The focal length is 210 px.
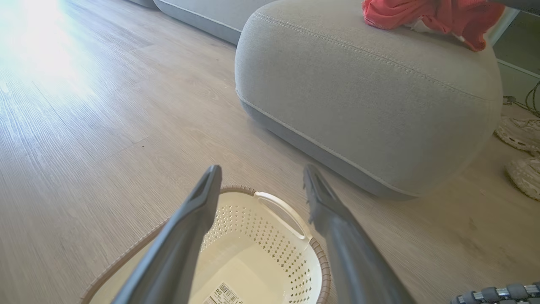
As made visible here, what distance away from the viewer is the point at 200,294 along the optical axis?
360mm

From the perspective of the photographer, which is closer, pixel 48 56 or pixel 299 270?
pixel 299 270

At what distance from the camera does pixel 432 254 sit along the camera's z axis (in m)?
0.469

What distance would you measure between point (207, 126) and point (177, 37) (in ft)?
2.571

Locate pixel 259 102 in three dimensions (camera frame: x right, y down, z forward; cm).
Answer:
(-2.3, -12.0, 56.4)

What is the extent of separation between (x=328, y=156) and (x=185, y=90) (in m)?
0.607

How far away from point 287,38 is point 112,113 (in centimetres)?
61.5

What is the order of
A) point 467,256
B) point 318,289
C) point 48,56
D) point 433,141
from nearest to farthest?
point 318,289 → point 433,141 → point 467,256 → point 48,56

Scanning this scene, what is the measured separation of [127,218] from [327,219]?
51.2 centimetres

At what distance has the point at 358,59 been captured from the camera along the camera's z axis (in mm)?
372

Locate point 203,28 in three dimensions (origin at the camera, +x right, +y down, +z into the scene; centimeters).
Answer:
(-36.9, -68.1, 117.3)

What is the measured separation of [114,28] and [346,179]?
147.6cm

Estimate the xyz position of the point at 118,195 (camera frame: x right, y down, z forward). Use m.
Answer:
(-0.353, 0.117, 0.483)

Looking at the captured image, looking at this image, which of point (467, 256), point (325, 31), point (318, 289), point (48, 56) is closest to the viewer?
point (318, 289)

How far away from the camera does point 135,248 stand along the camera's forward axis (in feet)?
0.887

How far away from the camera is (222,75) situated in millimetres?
916

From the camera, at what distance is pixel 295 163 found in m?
0.614

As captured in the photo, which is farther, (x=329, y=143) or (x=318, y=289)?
(x=329, y=143)

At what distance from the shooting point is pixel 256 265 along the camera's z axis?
402 mm

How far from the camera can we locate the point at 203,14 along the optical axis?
1098 mm

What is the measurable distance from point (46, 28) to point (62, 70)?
0.599m

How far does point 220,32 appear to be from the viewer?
1.109m
